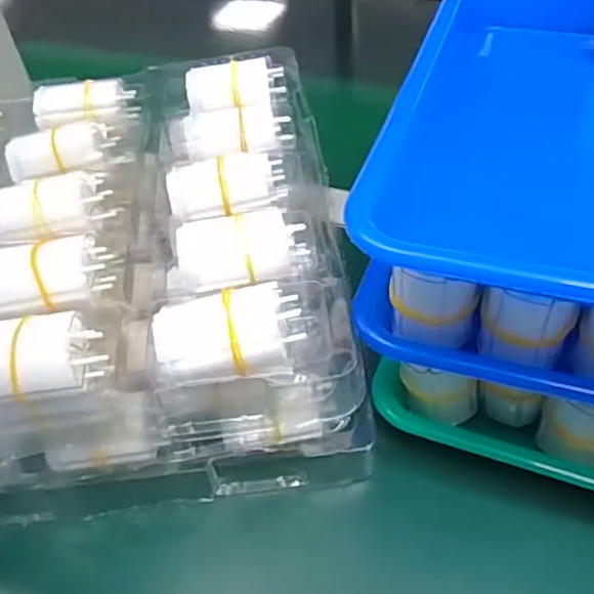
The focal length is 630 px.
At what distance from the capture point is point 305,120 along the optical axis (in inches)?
16.95

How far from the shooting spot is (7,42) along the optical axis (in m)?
0.53

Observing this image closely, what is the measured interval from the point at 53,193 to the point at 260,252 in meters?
0.12

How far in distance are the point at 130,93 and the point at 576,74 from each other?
283 mm

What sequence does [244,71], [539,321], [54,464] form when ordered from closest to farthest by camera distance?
[539,321] → [54,464] → [244,71]

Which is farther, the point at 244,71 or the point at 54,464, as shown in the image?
the point at 244,71

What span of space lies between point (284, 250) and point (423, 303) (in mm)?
73

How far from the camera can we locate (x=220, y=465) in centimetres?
33.6

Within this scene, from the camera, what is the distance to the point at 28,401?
0.929 feet

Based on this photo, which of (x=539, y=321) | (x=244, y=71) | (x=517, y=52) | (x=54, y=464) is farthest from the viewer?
(x=244, y=71)

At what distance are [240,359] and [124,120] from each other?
226 millimetres

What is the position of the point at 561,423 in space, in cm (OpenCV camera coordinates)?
(13.4, 6.4, 31.9)

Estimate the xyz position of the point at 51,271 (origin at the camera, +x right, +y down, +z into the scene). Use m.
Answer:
(-0.123, -0.013, 0.315)

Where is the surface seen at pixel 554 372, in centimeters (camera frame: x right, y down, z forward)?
(12.2, 3.6, 29.7)

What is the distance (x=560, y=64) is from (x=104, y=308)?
0.31 m

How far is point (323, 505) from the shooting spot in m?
0.45

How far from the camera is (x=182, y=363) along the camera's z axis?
0.28 meters

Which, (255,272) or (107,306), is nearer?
(255,272)

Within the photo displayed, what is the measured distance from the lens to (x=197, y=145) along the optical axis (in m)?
0.38

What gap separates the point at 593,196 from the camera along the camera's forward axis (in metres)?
0.37

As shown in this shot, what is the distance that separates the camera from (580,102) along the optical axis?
14.58 inches

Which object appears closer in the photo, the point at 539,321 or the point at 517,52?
the point at 539,321

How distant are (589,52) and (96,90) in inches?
12.08
